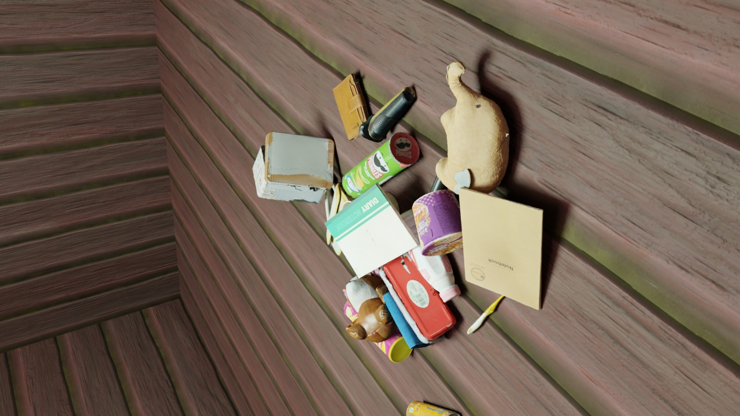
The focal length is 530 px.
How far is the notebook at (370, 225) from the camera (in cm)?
112.2
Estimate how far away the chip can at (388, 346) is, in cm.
132.8
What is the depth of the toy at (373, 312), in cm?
126.6
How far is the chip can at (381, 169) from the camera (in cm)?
116.0
